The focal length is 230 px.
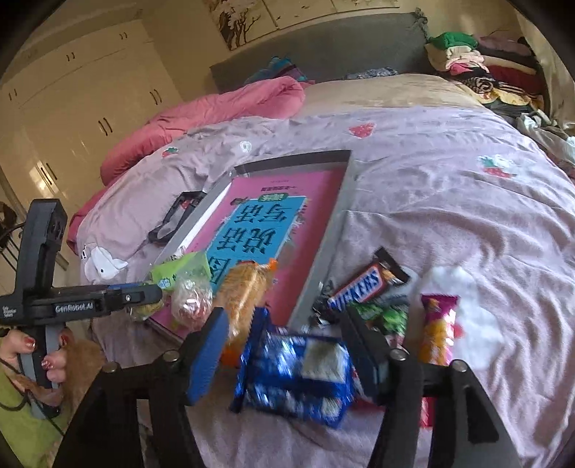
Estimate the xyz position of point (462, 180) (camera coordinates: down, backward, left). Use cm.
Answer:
(-7.4, -21.7, -22.2)

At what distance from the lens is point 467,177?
8.54 inches

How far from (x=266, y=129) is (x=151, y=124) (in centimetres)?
58.3

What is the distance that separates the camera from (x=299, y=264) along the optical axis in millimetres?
220

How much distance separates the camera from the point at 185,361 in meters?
0.069

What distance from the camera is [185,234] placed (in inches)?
12.59

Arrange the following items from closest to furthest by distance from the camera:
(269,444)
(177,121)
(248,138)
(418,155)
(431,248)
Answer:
1. (269,444)
2. (431,248)
3. (418,155)
4. (248,138)
5. (177,121)

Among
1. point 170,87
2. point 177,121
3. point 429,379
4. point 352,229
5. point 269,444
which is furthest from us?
point 170,87

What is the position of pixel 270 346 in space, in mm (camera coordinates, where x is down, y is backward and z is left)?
(63, -115, 9)

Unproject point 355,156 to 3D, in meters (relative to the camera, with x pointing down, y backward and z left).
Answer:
(-0.131, -0.348, -0.113)

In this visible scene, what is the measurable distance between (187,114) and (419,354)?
111.5cm

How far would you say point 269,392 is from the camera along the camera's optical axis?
10.0 cm

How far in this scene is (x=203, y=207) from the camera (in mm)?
351

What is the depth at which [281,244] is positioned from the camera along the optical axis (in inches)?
9.82

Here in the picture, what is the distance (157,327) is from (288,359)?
171mm

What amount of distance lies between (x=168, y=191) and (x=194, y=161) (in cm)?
10.6

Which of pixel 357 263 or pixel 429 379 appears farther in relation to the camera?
pixel 357 263

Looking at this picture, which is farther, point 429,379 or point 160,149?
point 160,149

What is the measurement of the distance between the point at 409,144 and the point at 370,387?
0.375m

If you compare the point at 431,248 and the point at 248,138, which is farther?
the point at 248,138

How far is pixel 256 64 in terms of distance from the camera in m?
1.714

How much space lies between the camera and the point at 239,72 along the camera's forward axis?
182.3cm

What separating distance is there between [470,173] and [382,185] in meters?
0.134
